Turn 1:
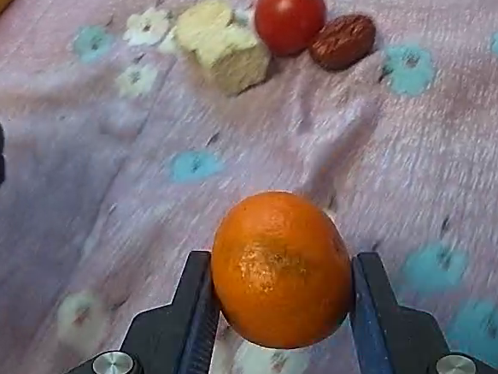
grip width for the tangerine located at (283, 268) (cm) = 2.9
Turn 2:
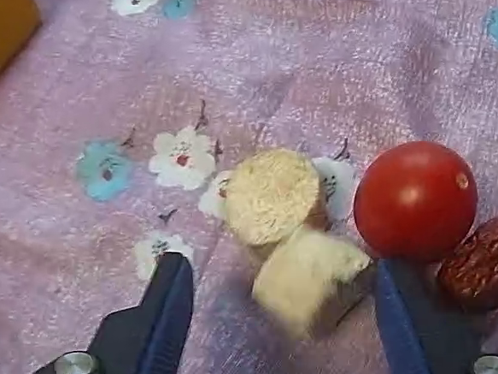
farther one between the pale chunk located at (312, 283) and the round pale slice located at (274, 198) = round pale slice
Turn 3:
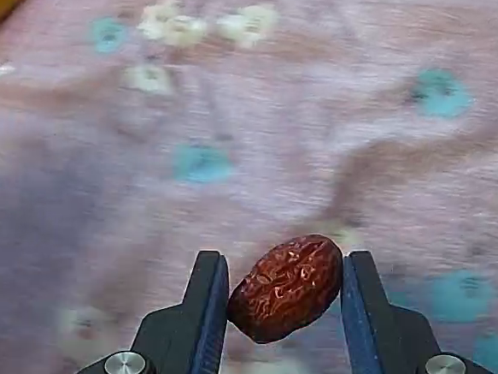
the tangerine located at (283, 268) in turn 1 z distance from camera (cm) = 10.2
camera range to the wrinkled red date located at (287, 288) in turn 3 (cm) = 11.4
